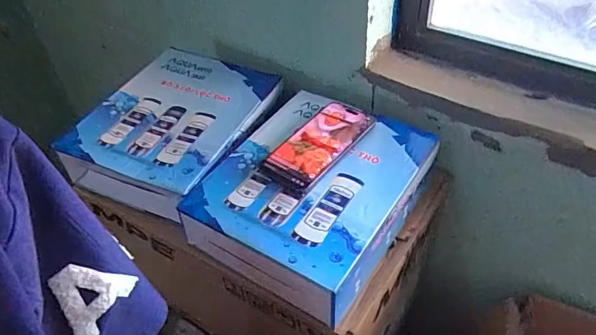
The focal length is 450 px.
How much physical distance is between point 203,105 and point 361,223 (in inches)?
12.75

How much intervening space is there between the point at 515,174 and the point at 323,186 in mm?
250

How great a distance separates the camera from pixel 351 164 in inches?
22.03

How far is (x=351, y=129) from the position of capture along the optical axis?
0.593 m

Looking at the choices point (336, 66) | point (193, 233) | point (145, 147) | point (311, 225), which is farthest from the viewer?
point (336, 66)

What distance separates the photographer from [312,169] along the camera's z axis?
54.2 centimetres

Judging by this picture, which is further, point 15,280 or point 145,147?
point 145,147

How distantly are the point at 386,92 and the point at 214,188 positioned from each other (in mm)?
276

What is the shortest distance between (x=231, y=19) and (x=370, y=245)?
0.415 metres

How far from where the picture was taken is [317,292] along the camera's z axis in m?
0.455

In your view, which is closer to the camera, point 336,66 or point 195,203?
point 195,203

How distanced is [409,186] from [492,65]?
215 millimetres

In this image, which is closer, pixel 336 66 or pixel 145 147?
pixel 145 147

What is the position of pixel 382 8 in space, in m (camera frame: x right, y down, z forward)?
(0.112, -0.211, 0.597)

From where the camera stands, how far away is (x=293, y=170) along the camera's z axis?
1.786ft

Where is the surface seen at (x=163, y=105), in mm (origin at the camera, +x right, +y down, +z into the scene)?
(-202, -94, 677)

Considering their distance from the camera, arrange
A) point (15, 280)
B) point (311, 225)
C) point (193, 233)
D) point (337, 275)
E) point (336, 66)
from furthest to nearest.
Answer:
point (336, 66) → point (193, 233) → point (311, 225) → point (337, 275) → point (15, 280)

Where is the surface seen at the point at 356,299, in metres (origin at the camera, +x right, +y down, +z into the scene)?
(0.065, 0.147, 0.502)

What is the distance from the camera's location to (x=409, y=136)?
1.981 ft

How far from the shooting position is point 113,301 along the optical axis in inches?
12.87

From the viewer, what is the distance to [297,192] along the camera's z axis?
52.6 cm

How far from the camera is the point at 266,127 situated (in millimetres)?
636

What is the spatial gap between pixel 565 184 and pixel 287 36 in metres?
0.417
